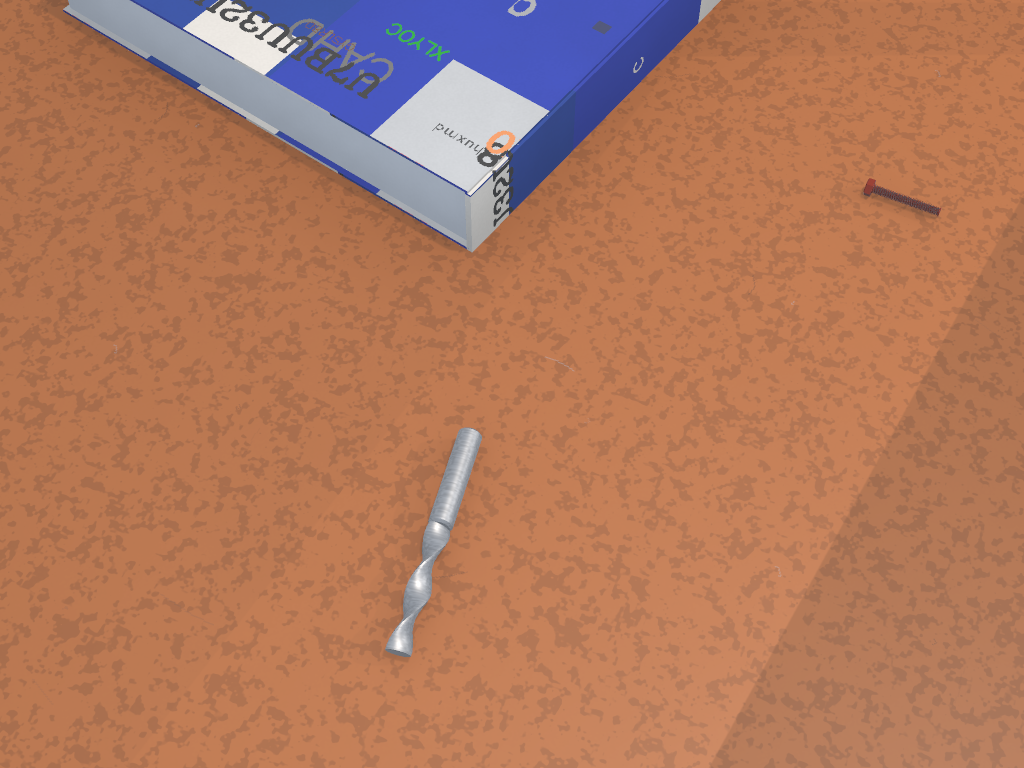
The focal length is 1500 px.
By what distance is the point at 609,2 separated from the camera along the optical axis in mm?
456

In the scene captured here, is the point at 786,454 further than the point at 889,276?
No

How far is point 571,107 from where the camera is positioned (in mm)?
439

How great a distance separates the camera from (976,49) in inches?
18.95

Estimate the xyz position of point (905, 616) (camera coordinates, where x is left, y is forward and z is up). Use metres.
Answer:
(-0.097, 0.369, -0.057)

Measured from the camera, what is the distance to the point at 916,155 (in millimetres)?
455

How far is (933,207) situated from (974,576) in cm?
11.9

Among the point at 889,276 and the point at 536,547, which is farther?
the point at 889,276

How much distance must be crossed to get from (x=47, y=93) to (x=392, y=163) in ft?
0.395

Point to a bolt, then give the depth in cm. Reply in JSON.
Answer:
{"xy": [898, 197], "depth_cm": 44.2}

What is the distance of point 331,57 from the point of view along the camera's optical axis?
0.442 m

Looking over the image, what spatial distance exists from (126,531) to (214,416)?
0.130ft

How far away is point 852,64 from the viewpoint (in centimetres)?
47.7

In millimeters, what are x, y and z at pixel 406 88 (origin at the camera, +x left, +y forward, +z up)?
(31, 435, 86)

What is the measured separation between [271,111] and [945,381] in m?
0.212

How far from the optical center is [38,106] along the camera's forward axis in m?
0.466

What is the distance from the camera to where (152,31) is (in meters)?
0.466

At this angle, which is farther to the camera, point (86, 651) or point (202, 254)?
point (202, 254)
